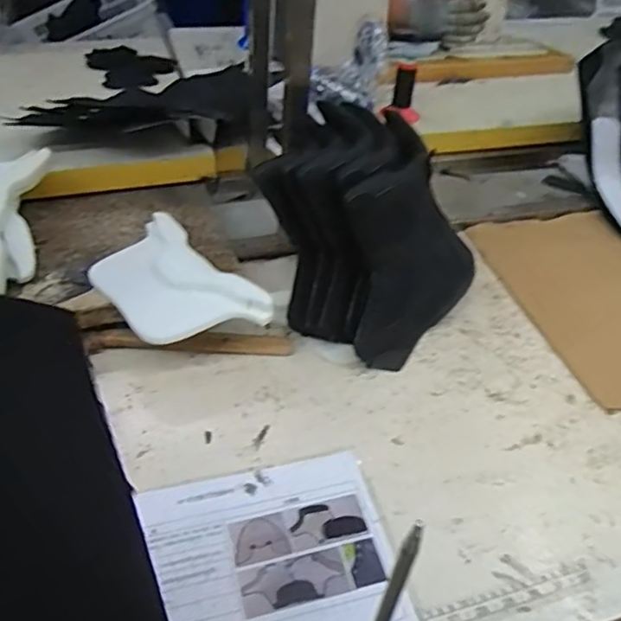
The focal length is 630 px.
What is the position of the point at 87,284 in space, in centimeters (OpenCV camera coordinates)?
(-24.5, -2.8, 69.4)

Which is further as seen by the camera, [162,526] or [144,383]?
[144,383]

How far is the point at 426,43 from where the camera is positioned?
3.838ft

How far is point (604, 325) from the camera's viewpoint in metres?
0.777

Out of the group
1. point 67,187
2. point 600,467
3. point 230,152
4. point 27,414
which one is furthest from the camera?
point 230,152

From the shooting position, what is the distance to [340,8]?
1.073m

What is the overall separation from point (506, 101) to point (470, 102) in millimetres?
66

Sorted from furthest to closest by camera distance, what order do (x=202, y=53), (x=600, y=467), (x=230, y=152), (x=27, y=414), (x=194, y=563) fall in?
(x=202, y=53) → (x=230, y=152) → (x=600, y=467) → (x=194, y=563) → (x=27, y=414)

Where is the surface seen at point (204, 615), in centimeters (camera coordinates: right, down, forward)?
(-8.4, 24.1, 49.8)

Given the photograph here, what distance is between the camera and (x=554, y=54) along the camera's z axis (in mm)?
1244

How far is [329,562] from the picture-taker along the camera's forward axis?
535mm

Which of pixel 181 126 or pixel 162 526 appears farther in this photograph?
pixel 181 126

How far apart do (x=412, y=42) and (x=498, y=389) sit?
747 mm

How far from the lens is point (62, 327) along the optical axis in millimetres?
312

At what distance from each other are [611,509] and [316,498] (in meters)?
0.277

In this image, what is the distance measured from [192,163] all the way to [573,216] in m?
0.567

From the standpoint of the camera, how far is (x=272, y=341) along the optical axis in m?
0.715

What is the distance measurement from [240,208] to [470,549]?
1.787 ft

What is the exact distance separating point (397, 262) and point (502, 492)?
0.853ft

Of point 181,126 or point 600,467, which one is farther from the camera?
point 181,126

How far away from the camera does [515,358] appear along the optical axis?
72.7 centimetres

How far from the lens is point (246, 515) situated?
562 millimetres

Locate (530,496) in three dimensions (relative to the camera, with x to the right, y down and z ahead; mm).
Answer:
(207, 175, 593)
